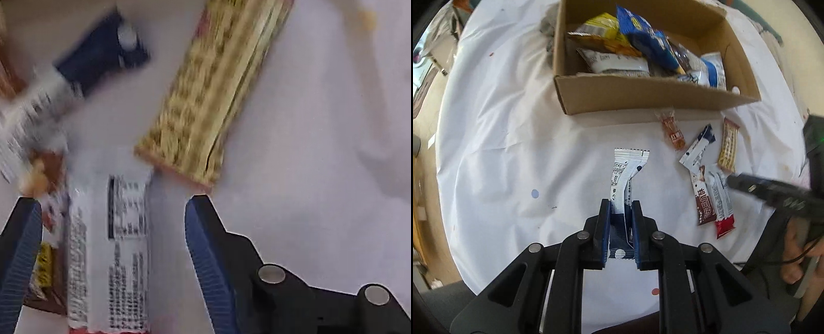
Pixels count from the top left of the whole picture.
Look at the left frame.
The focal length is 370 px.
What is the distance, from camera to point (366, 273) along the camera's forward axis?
134 millimetres

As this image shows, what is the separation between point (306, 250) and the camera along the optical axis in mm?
138

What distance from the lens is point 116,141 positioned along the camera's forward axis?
0.511 feet

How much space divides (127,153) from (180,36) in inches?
2.17

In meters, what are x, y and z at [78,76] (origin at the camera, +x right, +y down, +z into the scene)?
(-0.054, -0.039, 0.147)

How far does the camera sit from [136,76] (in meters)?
0.15

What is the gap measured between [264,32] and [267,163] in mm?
52

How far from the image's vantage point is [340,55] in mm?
136

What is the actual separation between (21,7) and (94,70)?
63mm

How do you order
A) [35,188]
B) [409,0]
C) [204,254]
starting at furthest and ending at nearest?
[35,188], [409,0], [204,254]

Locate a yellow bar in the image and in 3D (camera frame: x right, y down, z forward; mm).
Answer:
[218,80], at (5, -33, 140)

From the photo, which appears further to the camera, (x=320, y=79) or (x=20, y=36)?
(x=20, y=36)

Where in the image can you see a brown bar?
(48, 259)

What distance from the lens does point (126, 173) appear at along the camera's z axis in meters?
0.15

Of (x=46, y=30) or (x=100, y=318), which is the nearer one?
(x=100, y=318)

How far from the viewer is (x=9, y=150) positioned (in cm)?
15.4

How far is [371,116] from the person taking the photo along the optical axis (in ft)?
0.44

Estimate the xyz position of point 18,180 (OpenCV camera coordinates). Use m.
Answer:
(-0.086, 0.008, 0.155)

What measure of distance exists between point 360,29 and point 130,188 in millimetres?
114
